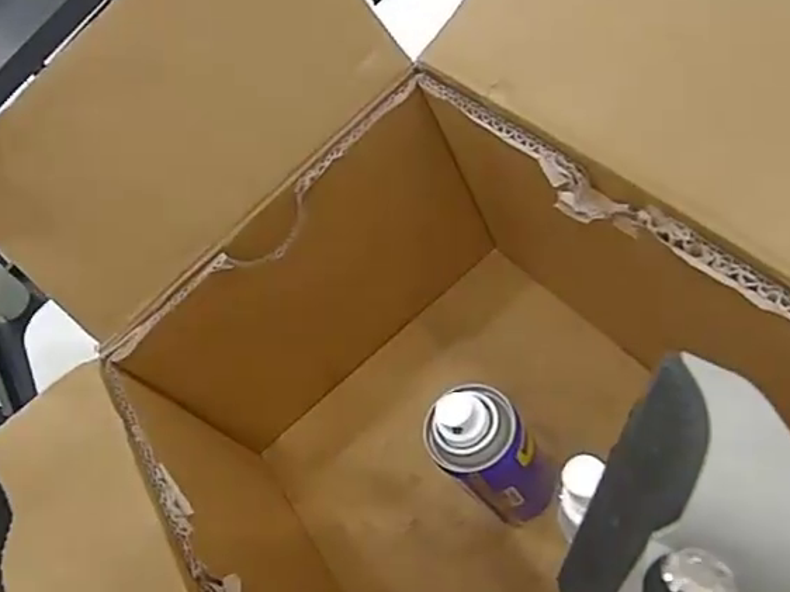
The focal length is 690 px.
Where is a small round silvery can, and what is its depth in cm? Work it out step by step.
Position in the image: (475, 433)
Edges: (463, 483), (521, 424)
Span in pixels = sqrt((521 - 463)**2 + (483 - 424)**2) = 83 px
Real span ~ 3.8 cm
Depth = focal length * real span / span in pixels = 690 * 3.8 / 83 = 31.6 cm
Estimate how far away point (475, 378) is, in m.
0.429
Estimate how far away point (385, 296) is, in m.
0.451
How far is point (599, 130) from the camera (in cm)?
27.4
